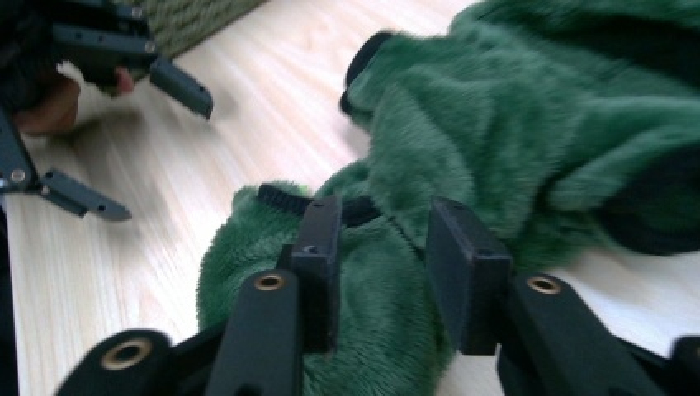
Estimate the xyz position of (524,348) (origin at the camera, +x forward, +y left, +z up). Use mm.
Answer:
(60, -30, -26)

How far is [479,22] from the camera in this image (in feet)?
0.596

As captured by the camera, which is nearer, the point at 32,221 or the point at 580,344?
the point at 580,344

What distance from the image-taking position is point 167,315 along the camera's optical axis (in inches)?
6.91

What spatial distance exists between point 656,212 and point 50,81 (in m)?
0.314

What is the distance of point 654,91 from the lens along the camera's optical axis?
0.166 m

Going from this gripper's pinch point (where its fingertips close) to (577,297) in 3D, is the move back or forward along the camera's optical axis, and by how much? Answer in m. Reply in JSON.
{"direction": "back", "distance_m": 0.051}

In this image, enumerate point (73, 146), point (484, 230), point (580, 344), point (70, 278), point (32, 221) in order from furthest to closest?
point (73, 146)
point (32, 221)
point (70, 278)
point (484, 230)
point (580, 344)

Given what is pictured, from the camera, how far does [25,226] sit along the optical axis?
0.773ft

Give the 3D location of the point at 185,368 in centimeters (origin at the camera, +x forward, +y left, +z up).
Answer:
(6.0, 2.8, -2.9)

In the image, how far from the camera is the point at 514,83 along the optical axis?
13.2 centimetres

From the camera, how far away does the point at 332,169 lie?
197mm

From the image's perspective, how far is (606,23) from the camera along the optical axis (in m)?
0.167

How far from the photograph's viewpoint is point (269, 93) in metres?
0.245

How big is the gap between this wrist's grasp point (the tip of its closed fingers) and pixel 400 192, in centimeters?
2.8

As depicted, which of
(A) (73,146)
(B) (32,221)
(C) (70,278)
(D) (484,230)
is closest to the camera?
(D) (484,230)

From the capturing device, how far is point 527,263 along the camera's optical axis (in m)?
0.135

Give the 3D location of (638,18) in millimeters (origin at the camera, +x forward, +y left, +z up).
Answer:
(159, -129, 80)

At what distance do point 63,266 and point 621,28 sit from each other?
32.1 centimetres

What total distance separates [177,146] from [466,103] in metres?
0.192

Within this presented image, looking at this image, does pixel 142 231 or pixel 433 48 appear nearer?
pixel 433 48

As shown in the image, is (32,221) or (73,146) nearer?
(32,221)

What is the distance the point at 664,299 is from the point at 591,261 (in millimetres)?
25

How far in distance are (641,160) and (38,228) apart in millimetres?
316

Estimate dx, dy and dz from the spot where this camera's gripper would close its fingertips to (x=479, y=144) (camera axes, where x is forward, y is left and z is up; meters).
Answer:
(0.017, -0.038, 0.026)

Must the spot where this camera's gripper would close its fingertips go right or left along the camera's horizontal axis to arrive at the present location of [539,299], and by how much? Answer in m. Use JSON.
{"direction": "right", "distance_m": 0.024}
